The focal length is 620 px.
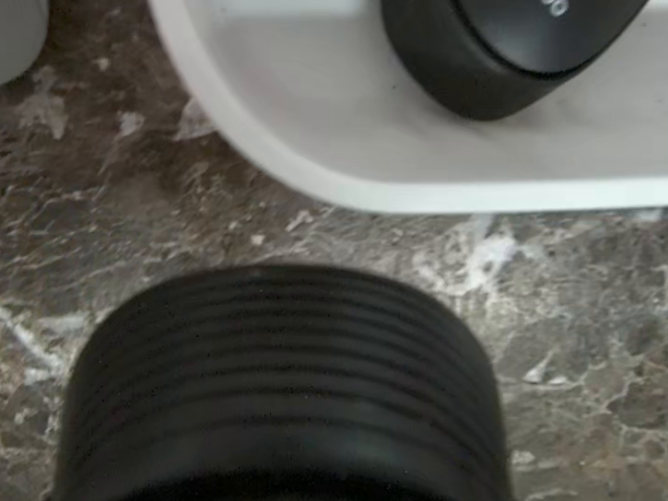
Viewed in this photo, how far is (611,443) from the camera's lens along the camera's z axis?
0.761 feet

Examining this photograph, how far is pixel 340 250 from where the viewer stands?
19.3cm

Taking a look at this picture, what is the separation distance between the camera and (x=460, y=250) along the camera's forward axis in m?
0.201

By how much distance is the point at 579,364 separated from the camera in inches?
8.70

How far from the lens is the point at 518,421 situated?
8.76 inches

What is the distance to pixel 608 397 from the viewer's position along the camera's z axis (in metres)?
0.227

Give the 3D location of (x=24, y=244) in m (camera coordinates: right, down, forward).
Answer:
(-0.091, -0.002, 0.174)

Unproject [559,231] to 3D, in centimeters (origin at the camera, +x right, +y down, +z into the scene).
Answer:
(7.1, -0.7, 20.7)

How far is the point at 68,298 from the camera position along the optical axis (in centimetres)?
18.1

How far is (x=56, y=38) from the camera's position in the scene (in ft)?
0.526

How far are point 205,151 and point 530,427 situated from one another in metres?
0.140

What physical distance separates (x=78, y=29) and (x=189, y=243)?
0.066m

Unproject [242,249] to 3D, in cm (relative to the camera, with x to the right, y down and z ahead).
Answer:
(-2.9, -0.1, 18.7)

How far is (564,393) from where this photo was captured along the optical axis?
0.223m
